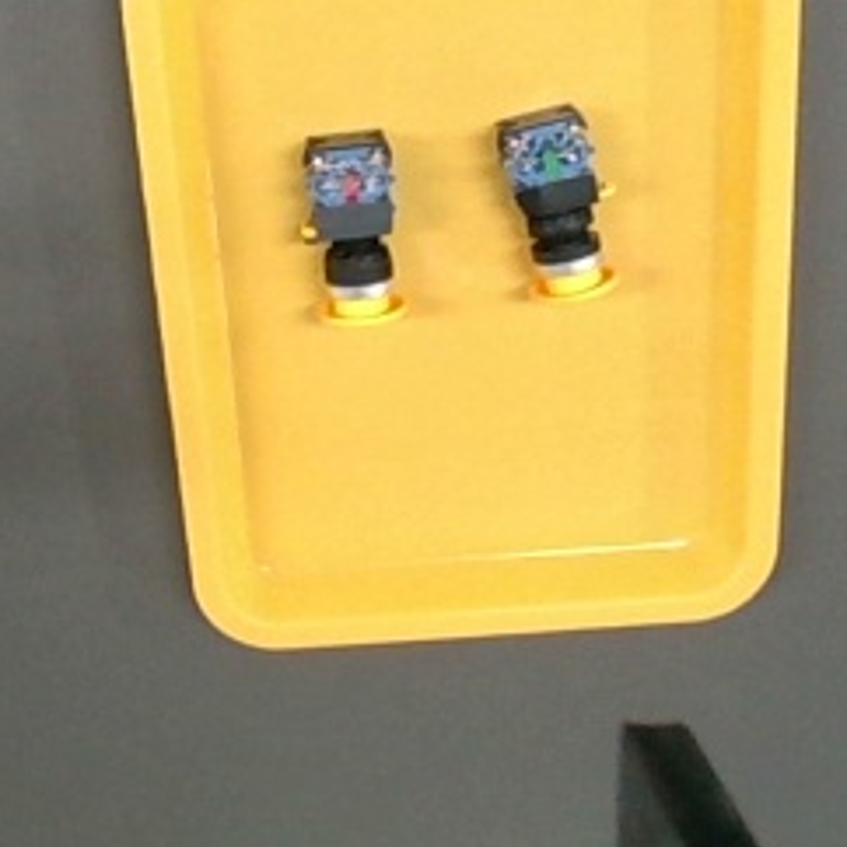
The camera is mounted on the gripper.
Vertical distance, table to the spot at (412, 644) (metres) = 0.00
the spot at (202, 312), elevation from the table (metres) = 0.02
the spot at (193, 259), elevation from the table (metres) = 0.02
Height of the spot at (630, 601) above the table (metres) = 0.02
